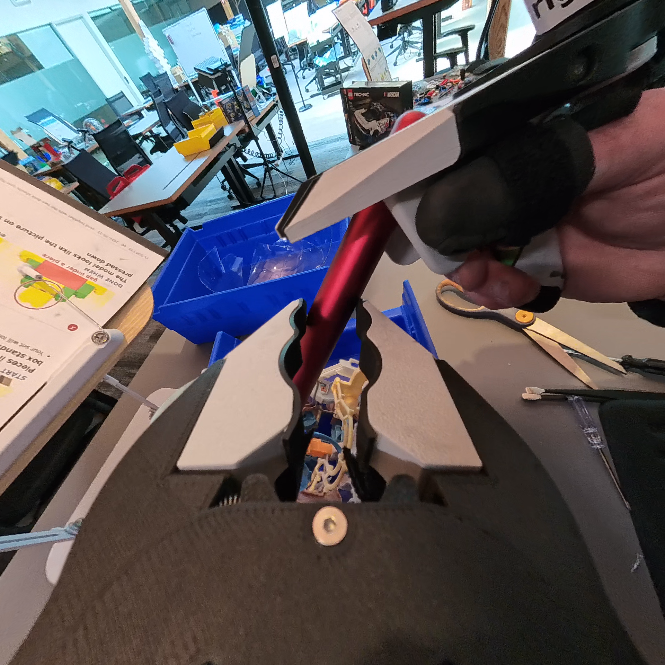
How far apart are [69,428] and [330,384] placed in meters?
1.382

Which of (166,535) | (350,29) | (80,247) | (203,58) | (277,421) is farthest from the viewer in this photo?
(203,58)

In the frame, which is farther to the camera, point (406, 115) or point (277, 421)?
point (406, 115)

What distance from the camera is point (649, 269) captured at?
0.122 m

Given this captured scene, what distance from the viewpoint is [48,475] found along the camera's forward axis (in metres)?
1.049

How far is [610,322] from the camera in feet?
0.960

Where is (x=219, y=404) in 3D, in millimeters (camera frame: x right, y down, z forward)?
(-31, 20, 78)

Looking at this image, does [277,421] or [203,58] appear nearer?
[277,421]

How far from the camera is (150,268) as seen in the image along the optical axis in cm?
28.5

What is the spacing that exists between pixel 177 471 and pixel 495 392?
30.2cm

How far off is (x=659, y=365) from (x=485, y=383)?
0.455 feet

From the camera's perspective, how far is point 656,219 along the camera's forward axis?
0.106m

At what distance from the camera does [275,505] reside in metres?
0.052

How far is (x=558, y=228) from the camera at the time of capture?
135 mm

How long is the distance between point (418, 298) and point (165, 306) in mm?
345

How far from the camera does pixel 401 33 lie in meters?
4.604

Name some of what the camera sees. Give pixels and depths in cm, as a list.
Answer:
- stand [42, 414]: 20.5 cm
- dark mat [633, 450]: 21.5 cm
- large blue bin [233, 309]: 38.6 cm
- smaller blue bin [414, 316]: 26.5 cm

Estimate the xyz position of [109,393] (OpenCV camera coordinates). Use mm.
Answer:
(-1583, 435, 1985)
